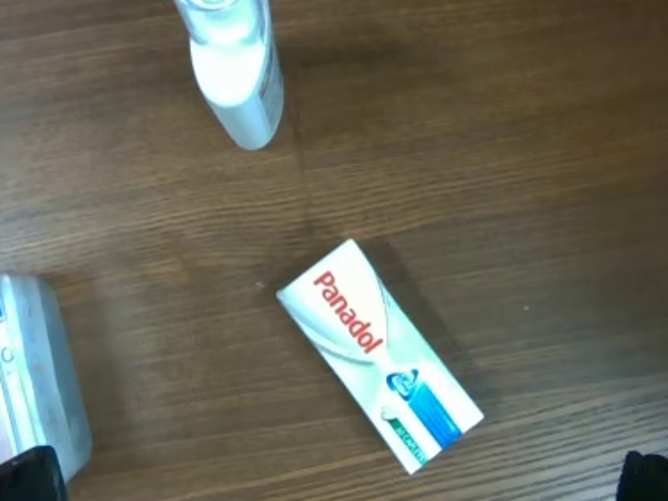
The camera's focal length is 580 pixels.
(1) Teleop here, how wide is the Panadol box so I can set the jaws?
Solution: roughly 4.8cm
